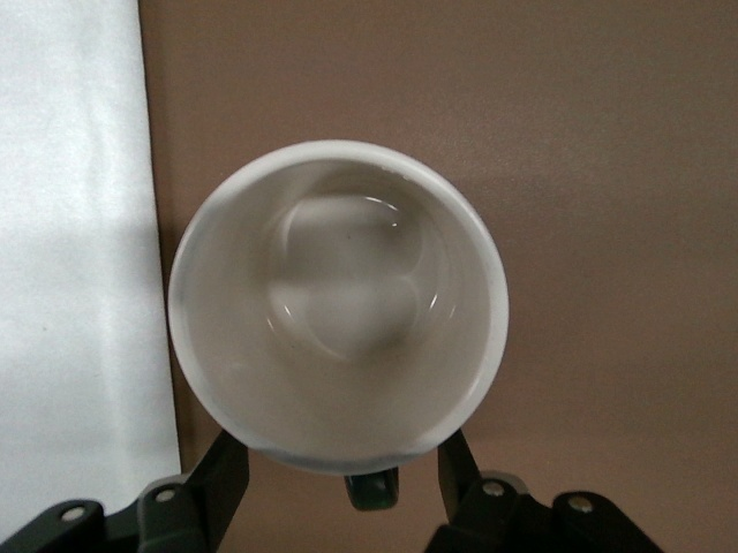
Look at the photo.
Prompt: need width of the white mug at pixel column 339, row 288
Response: ~9.3 cm

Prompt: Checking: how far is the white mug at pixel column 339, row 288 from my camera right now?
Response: ~20.8 cm

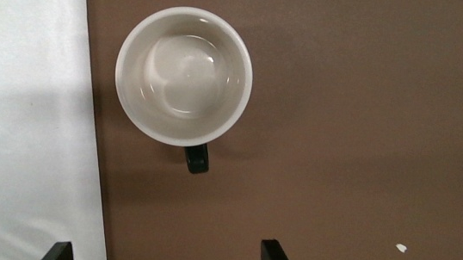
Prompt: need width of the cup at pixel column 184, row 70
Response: ~9.5 cm

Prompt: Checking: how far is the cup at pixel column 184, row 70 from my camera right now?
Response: ~31.3 cm

